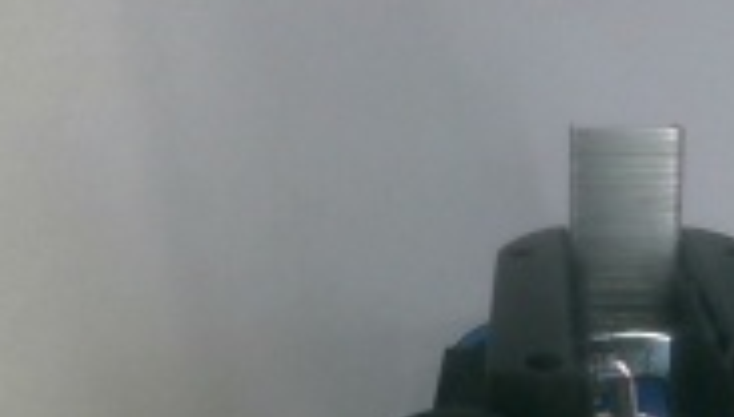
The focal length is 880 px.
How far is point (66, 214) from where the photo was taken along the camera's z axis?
0.200 m

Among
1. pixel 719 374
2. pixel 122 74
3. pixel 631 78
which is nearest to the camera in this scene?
pixel 719 374

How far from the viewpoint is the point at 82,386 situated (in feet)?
0.645

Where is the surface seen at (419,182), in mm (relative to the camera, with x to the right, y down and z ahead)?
(12, -5, 185)

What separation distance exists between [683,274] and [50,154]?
151mm

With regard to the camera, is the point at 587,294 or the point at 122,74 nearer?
the point at 587,294

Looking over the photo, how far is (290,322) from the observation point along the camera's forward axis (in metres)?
0.189

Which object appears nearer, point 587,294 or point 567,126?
point 587,294

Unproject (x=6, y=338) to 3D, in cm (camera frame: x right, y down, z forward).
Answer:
(-7.4, 2.8, 20.1)

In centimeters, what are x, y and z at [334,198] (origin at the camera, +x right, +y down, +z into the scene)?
(-0.6, -0.2, 18.9)

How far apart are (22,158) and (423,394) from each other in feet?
0.324

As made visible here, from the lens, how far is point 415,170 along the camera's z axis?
185 mm

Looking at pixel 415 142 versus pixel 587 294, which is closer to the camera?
pixel 587 294

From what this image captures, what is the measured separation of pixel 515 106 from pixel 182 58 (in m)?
0.071

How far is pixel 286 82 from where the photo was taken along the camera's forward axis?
19.2 centimetres

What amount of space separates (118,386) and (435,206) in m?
0.077

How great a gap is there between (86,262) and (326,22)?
2.82 inches

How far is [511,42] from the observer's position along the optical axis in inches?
7.21

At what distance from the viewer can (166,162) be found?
19.6 cm

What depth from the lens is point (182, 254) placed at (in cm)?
19.4

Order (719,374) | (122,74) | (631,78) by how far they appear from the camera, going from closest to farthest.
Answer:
1. (719,374)
2. (631,78)
3. (122,74)

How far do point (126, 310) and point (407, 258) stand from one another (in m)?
0.060

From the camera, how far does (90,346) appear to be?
7.75 inches
